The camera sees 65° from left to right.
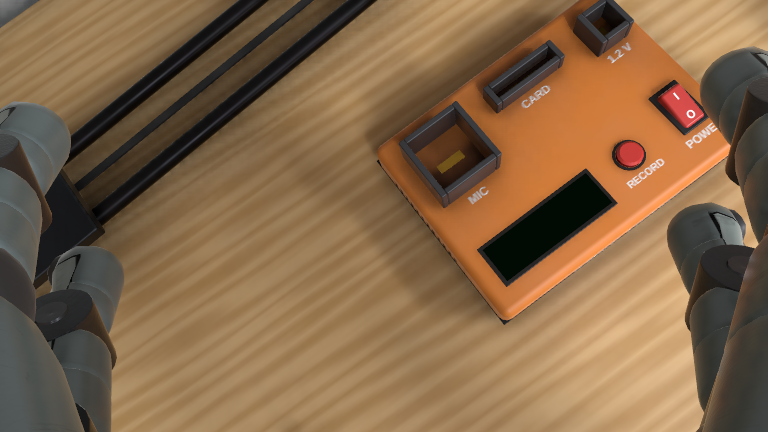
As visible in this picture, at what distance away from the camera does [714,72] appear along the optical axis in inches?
4.70

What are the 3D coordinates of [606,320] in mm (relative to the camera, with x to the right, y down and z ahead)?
(143, 67, 387)

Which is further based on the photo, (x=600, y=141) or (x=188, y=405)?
(x=188, y=405)

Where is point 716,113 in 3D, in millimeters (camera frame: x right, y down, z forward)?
(64, -20, 115)

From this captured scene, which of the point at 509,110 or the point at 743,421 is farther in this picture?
the point at 509,110

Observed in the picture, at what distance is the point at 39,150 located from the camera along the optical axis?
11.3 cm

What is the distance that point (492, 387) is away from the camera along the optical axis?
0.387 metres

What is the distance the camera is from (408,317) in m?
0.406

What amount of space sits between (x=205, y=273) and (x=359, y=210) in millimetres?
121

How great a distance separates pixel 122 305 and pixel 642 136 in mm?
375

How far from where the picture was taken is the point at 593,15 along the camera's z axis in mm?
386

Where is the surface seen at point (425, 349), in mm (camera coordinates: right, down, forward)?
(28, 89, 399)

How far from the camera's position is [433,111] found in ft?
1.307

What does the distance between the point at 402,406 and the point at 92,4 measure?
418mm

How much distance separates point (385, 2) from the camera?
1.543 ft

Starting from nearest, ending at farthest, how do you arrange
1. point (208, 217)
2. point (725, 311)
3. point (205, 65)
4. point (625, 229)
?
1. point (725, 311)
2. point (625, 229)
3. point (208, 217)
4. point (205, 65)

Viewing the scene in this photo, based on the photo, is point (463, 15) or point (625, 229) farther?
point (463, 15)

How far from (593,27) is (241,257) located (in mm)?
283

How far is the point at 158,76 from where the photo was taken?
446 mm

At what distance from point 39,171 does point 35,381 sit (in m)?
0.064

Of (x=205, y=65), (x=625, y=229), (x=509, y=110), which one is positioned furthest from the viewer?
(x=205, y=65)

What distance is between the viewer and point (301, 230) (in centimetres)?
43.3

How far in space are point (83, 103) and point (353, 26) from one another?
228 mm
